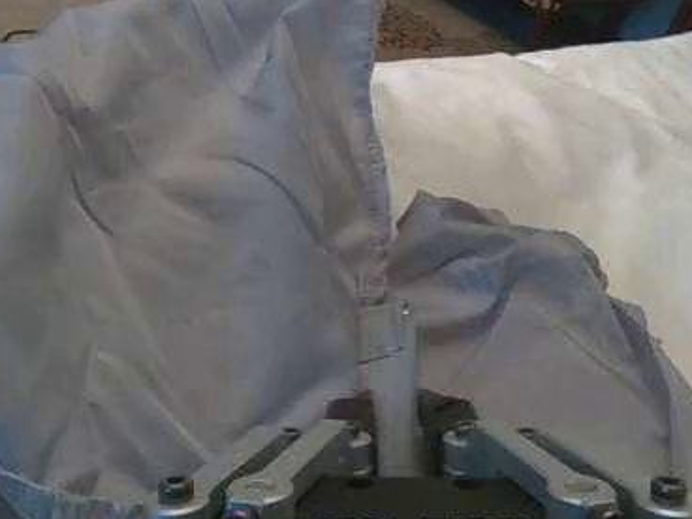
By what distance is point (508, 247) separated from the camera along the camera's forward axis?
289 mm

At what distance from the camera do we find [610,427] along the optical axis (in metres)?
0.261

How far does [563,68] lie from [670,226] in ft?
0.931

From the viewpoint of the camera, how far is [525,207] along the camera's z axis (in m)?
0.413

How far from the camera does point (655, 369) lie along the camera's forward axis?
0.919 feet

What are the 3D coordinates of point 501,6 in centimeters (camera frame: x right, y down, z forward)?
(70.9, -115.8, 332.3)

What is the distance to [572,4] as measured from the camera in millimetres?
2753

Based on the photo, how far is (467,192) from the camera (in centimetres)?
39.7

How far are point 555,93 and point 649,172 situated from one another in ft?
0.351

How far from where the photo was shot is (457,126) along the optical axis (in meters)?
0.463

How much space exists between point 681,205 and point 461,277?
9.76 inches

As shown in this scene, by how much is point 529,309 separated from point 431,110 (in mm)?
225

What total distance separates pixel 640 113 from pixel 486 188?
258mm

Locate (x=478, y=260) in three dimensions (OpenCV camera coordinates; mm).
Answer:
(51, 0, 280)

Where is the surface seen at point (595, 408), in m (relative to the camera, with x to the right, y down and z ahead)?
(0.090, 0.054, 0.266)

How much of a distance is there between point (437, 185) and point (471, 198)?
0.067 feet

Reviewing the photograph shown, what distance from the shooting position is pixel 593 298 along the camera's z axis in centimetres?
30.0

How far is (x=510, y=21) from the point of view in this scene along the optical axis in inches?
126.57
